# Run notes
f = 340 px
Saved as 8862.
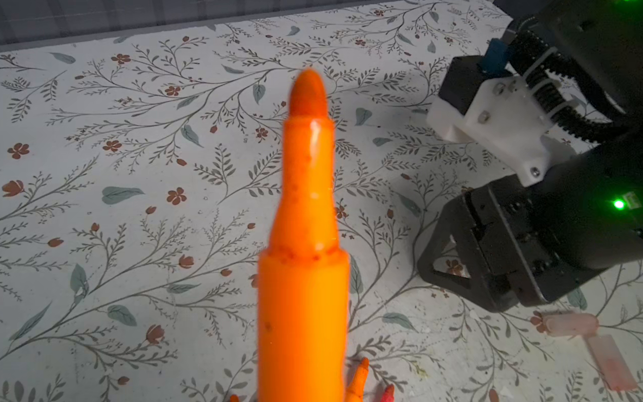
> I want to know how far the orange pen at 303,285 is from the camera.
50 millimeters.
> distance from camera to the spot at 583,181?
180 millimeters.
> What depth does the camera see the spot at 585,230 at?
179 millimeters.
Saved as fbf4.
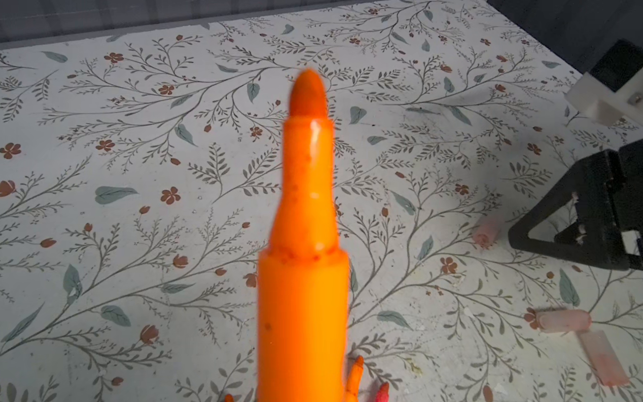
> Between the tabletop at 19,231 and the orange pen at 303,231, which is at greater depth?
The tabletop.
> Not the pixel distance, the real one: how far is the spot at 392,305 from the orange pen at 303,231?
234 millimeters.
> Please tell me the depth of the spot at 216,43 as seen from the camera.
419 millimeters.
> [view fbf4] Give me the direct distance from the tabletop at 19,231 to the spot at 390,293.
285 millimeters.
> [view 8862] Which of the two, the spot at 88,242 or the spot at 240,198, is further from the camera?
The spot at 240,198.
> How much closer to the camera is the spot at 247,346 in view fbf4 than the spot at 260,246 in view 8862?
47 millimeters.
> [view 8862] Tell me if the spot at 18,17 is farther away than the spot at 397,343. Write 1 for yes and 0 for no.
1
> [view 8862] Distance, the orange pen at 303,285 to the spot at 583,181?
185 millimeters.
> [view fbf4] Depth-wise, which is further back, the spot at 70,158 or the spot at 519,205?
The spot at 519,205.
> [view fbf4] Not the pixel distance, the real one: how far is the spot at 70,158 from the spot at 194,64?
169 millimeters.
